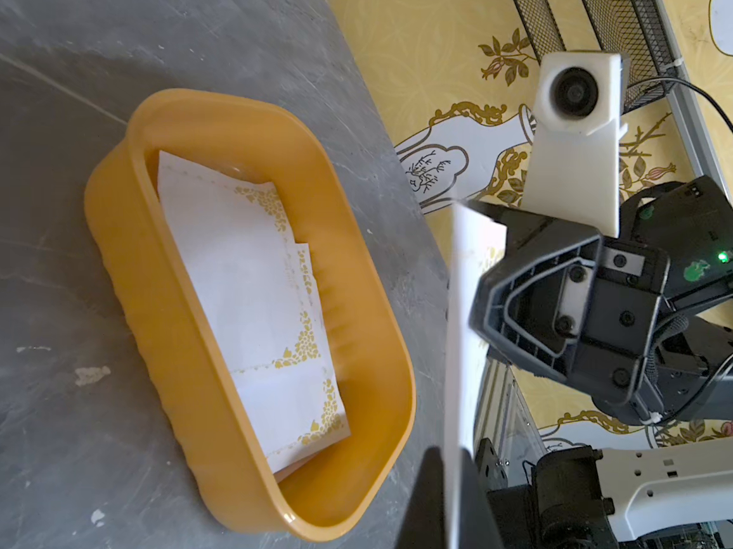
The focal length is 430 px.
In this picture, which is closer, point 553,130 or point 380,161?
point 553,130

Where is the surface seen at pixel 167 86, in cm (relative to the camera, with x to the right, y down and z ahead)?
(-13.8, -12.7, 32.1)

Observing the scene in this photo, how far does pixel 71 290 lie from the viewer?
0.238 m

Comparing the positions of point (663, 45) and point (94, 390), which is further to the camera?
point (663, 45)

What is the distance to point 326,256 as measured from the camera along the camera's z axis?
1.190 ft

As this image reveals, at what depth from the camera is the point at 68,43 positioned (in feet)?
0.896

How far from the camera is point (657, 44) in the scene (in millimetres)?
467

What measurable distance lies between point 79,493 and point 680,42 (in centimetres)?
72.9

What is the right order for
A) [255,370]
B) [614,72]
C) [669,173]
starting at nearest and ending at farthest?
[614,72]
[255,370]
[669,173]

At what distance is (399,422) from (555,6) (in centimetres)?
56.7

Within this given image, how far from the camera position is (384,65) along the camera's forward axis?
26.37 inches

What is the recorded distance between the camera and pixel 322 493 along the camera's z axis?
0.888 feet

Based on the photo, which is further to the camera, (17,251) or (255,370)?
(255,370)

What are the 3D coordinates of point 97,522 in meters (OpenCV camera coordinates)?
(-0.114, 0.100, 0.221)

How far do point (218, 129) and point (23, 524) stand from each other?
20.6 centimetres

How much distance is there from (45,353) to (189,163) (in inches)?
5.14

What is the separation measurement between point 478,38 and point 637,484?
1.885 feet

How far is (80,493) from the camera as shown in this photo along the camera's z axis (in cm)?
21.8

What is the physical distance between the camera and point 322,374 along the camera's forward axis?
336mm

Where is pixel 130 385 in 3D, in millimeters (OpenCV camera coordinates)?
(-116, 51, 247)

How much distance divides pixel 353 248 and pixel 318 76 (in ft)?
0.855

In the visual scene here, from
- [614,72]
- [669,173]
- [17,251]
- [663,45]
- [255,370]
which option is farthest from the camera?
[669,173]

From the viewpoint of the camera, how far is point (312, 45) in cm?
52.2
